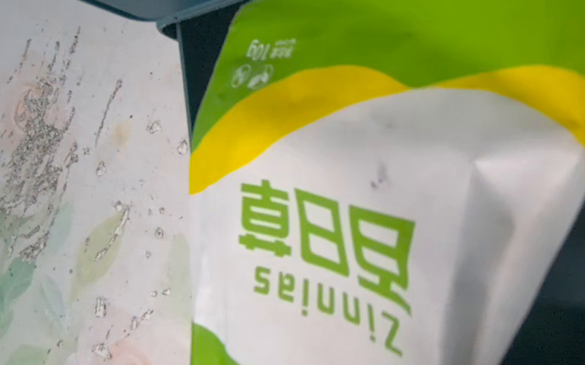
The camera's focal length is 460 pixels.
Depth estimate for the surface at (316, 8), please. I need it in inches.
4.4
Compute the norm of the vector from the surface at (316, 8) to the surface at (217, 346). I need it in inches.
3.4
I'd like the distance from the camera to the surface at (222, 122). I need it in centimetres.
13.0
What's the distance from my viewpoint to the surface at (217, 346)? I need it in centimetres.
13.2
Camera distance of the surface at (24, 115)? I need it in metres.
0.366
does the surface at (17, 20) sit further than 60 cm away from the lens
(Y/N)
N
